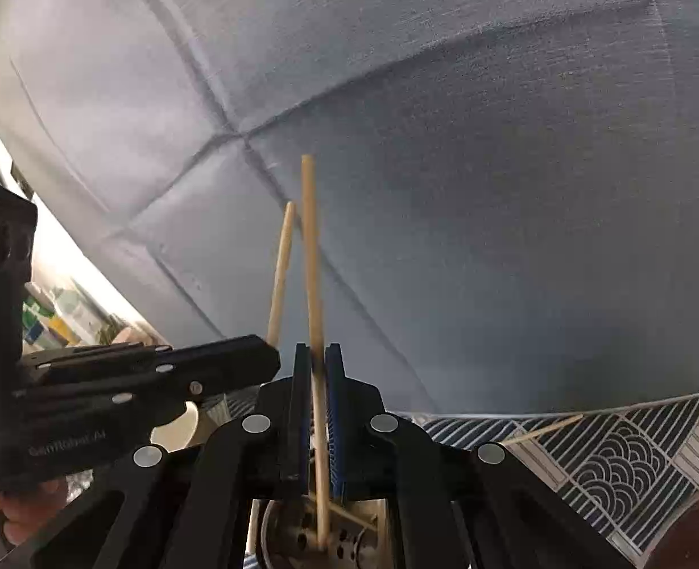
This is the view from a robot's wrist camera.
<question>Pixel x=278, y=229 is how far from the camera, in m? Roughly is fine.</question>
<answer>0.21 m.</answer>
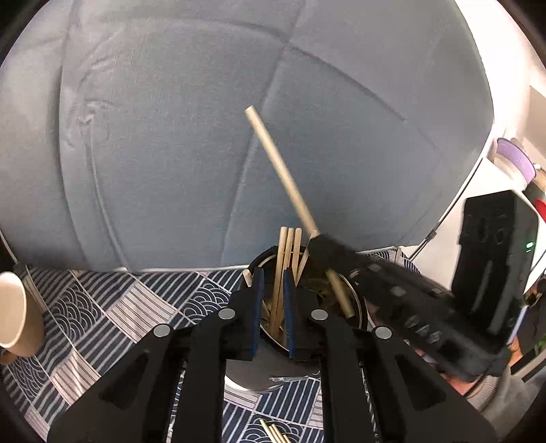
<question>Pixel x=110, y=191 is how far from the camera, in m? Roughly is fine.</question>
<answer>0.17 m.</answer>
